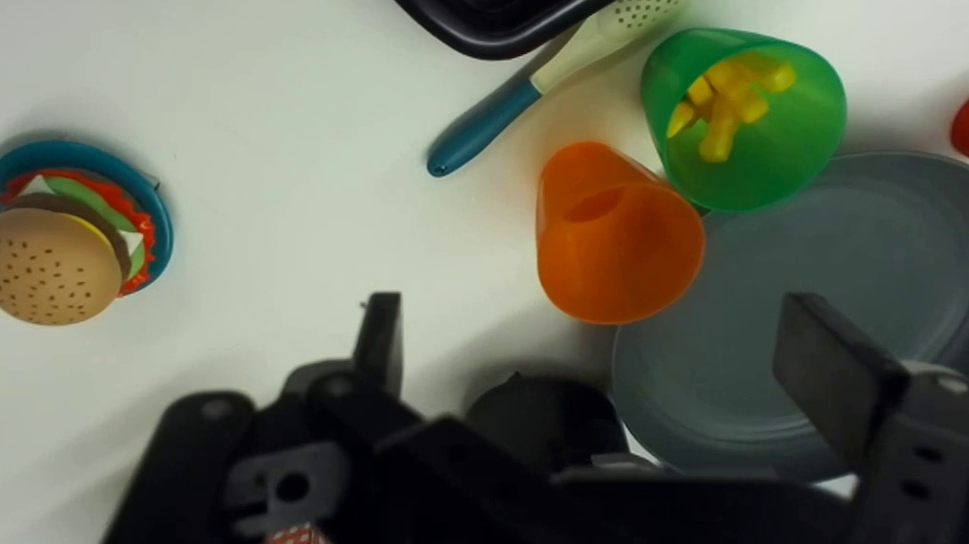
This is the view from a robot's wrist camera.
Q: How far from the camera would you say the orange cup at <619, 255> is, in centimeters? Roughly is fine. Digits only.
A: 38
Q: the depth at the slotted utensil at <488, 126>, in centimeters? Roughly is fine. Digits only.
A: 36
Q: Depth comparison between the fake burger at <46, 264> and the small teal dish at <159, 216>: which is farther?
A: small teal dish
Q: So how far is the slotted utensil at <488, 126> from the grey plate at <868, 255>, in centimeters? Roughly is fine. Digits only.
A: 25
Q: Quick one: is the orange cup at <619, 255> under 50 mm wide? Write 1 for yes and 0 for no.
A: 0
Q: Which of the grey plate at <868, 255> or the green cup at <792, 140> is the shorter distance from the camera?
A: green cup
